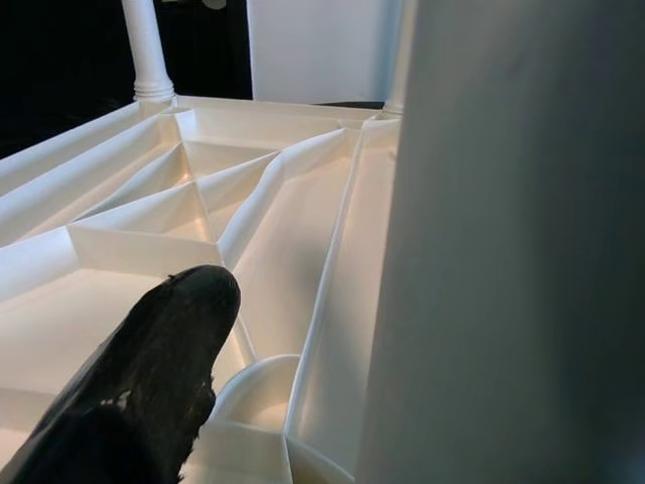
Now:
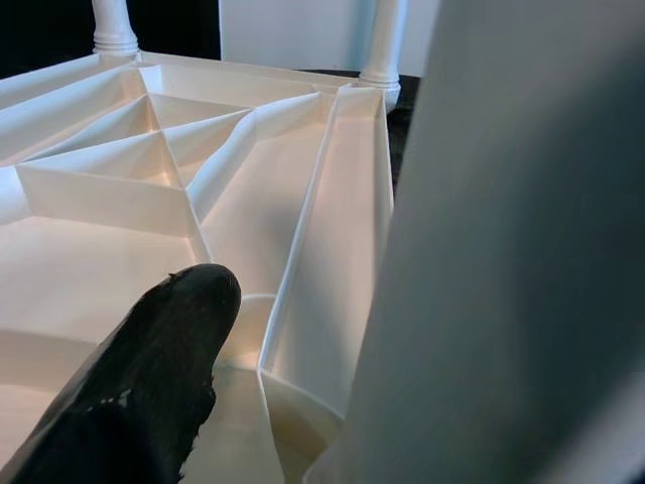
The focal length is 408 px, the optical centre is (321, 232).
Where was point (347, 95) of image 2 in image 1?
[372, 128]
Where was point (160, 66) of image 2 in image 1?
[194, 110]
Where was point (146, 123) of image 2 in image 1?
[181, 172]
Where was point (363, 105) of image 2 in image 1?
[388, 135]
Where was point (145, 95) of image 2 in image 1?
[180, 143]
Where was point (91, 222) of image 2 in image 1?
[132, 274]
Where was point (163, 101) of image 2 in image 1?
[197, 148]
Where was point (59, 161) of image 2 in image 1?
[104, 219]
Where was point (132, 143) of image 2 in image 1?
[168, 196]
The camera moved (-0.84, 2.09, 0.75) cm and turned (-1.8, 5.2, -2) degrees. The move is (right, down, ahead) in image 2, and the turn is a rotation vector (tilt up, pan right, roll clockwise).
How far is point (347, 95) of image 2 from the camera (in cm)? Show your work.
Match in image 1: (372, 128)
Lens distortion: small
With the camera's turn undone = (372, 128) rotated by (1.8, -5.2, 2) degrees = (339, 116)
Disparity in y = 116 - 95 = 21 px
Pixels from centre = 116 - 232 = -116 px
Depth = (focal length * move down - pixels from centre * move ahead) / disparity = (408 * 2.09 - (-116) * 0.75) / 21 = (852.72 - (-87)) / 21 = 939.72 / 21 = 44.7 cm
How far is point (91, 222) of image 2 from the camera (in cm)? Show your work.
Match in image 1: (132, 274)
Lens distortion: small
With the camera's turn undone = (132, 274) rotated by (1.8, -5.2, 2) degrees = (84, 255)
Disparity in y = 255 - 222 = 33 px
Pixels from centre = 255 - 232 = 23 px
Depth = (focal length * move down - pixels from centre * move ahead) / disparity = (408 * 2.09 - 23 * 0.75) / 33 = (852.72 - 17.25) / 33 = 835.47 / 33 = 25.3 cm
